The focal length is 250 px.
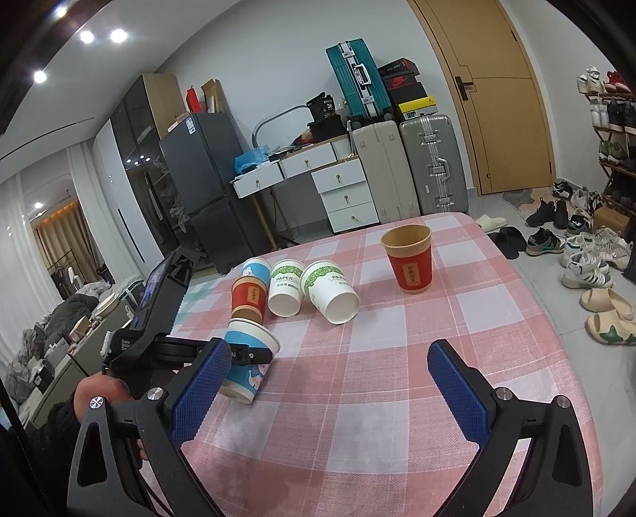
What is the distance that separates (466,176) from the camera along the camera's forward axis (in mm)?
1961

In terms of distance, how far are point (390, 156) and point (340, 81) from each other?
695 millimetres

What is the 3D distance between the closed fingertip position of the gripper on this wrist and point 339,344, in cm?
18.8

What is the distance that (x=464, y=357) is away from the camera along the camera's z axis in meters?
0.217

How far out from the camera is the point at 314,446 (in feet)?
0.630

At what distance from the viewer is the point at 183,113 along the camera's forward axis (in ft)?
6.815

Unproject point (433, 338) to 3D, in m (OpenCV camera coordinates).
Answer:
(0.123, 0.074, 0.258)

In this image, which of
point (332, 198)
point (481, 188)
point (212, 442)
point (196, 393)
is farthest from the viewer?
point (481, 188)

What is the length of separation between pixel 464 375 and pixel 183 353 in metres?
0.192

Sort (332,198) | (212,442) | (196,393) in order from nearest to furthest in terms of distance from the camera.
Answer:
(196,393) < (212,442) < (332,198)

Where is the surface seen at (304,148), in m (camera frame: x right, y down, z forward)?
(-0.174, -0.944, 1.660)

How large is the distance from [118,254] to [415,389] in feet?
14.724

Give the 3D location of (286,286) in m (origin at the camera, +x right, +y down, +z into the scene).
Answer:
(-0.067, 0.020, 0.390)

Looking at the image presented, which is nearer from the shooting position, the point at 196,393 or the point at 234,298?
the point at 196,393

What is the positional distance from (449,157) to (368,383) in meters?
1.661

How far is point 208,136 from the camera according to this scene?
1.772 meters

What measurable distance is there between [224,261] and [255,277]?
2.163 m

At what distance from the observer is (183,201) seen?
2.107 metres

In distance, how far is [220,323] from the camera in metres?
0.474

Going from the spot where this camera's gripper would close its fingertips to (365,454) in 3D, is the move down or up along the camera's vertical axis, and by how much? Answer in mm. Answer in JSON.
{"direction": "down", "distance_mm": 122}

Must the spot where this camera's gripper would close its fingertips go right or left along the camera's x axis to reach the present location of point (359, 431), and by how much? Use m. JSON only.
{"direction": "right", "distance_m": 0.029}

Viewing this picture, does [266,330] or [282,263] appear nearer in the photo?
[266,330]

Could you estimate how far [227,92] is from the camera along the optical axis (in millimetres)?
1933

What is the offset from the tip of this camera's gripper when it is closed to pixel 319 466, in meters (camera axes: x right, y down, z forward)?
(-0.008, 0.138, 0.042)

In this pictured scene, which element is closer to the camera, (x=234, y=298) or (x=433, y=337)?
(x=433, y=337)

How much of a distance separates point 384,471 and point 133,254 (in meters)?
4.430

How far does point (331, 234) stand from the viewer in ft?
7.467
